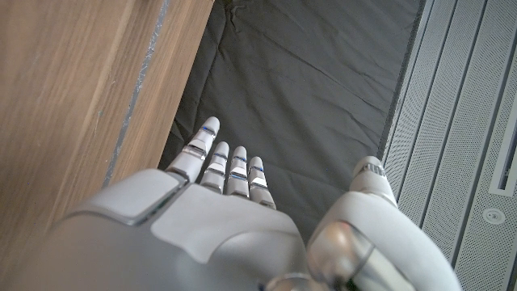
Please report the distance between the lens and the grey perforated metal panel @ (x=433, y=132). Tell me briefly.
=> The grey perforated metal panel @ (x=433, y=132) appears at a camera distance of 133 centimeters.
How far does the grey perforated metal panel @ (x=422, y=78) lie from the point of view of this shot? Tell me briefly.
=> The grey perforated metal panel @ (x=422, y=78) has a depth from the camera of 150 centimeters.
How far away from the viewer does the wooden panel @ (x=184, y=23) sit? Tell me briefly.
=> The range from the camera to the wooden panel @ (x=184, y=23) is 40 centimeters.
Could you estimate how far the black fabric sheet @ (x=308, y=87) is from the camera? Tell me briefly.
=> From where the picture was taken, the black fabric sheet @ (x=308, y=87) is about 69 centimeters away.
